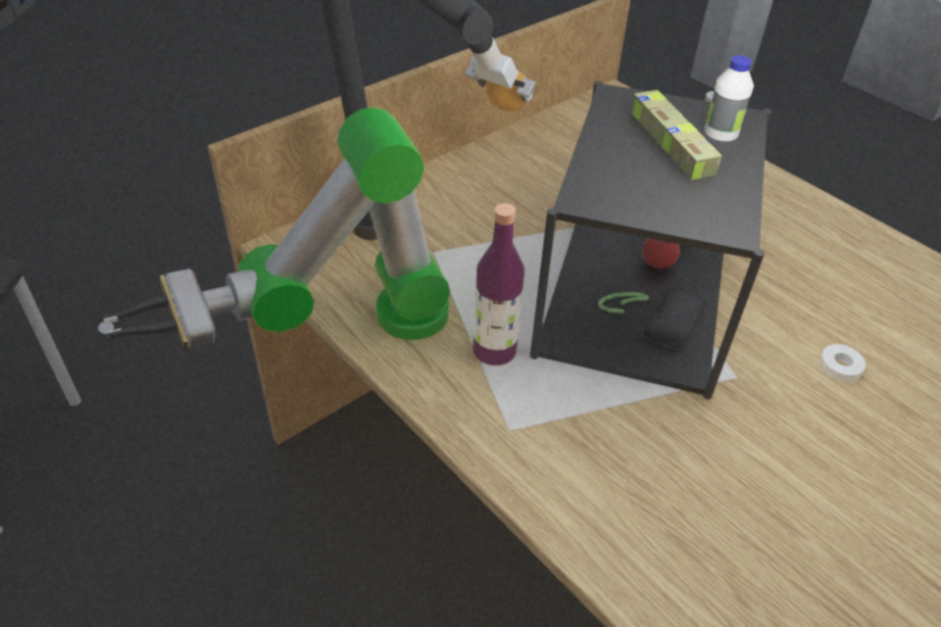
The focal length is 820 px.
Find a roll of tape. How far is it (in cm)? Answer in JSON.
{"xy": [839, 369], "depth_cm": 138.9}
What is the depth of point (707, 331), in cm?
144.7
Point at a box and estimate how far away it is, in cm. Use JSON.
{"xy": [675, 134], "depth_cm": 128.4}
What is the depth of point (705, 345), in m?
1.423
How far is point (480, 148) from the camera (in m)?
1.868
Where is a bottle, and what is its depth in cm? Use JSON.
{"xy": [498, 294], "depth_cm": 127.7}
